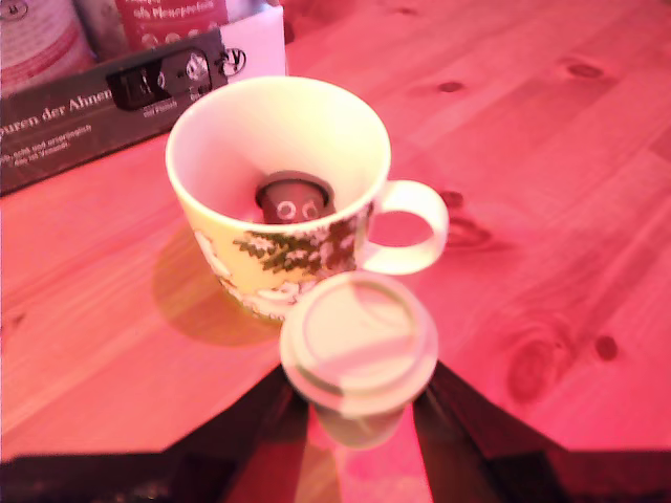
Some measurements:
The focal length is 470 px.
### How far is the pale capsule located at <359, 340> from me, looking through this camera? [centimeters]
The camera is 11 cm from the pale capsule located at <359, 340>.

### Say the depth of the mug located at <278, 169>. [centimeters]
About 23 cm.

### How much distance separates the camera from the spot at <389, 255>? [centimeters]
It's roughly 22 cm from the lens.

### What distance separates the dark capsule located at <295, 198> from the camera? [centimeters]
The depth is 22 cm.

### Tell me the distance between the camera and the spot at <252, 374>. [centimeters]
It's about 21 cm away.

